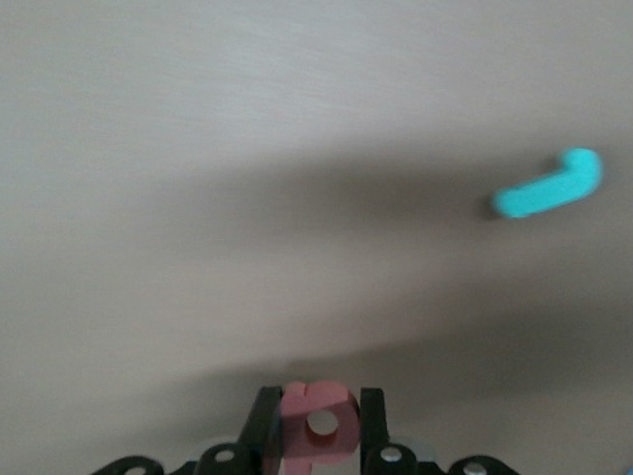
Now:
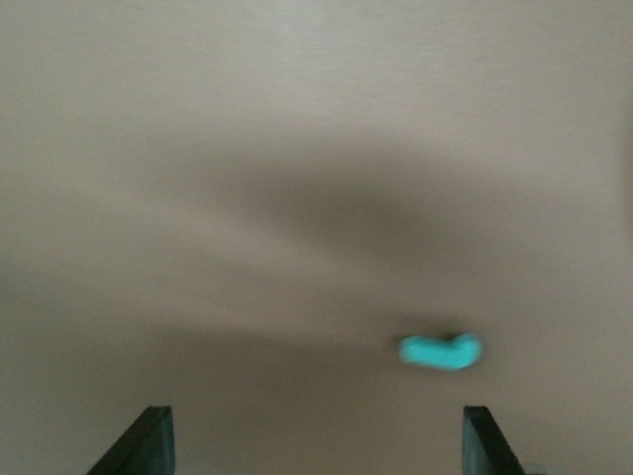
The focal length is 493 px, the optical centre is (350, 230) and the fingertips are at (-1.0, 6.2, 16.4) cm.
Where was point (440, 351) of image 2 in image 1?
[550, 186]
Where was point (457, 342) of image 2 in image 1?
[563, 165]
